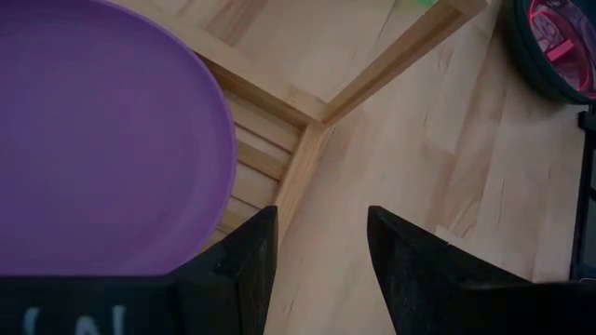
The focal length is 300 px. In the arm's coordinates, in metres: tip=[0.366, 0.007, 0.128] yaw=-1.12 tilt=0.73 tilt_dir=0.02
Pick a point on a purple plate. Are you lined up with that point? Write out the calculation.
Purple plate: pixel (103, 140)
Going straight down, the gripper lands at: (250, 245)
Gap right in the image ≈ -0.106 m
Gap up in the image ≈ 0.063 m
Image right, in the arm's axes = (cos(yaw), sin(yaw)) = (cos(-1.12), sin(-1.12)) = (0.436, -0.900)
Image up, in the arm's axes = (-sin(yaw), cos(yaw)) = (0.900, 0.436)
Move = gap right × image right + gap up × image up = -0.106 × (0.436, -0.900) + 0.063 × (0.900, 0.436) = (0.010, 0.123) m
New position = tip + move = (0.366, 0.007) + (0.010, 0.123) = (0.376, 0.130) m
Distance to move = √(0.010² + 0.123²) = 0.123 m
Lined up (within 0.02 m)? 0.123 ≥ 0.02, so no
